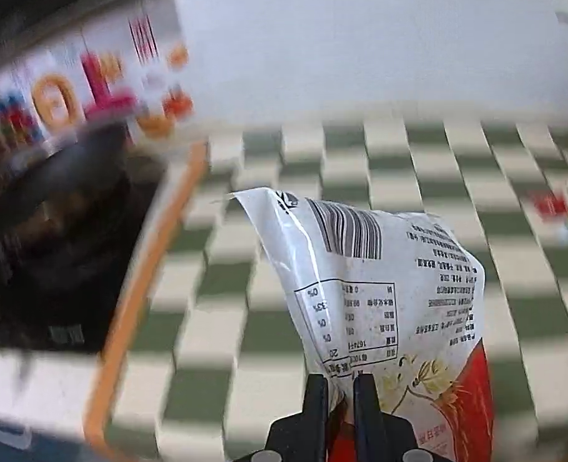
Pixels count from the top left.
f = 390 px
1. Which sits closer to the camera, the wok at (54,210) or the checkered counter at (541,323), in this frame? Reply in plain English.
Should be the checkered counter.
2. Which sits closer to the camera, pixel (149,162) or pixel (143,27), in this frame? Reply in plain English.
Should be pixel (143,27).
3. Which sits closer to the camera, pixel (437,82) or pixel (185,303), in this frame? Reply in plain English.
Should be pixel (185,303).
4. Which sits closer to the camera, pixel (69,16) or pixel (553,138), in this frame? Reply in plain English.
Should be pixel (69,16).
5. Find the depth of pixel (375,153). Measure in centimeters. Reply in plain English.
Its depth is about 63.0cm.
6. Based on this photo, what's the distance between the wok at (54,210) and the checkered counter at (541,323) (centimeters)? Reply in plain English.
About 62.3cm.
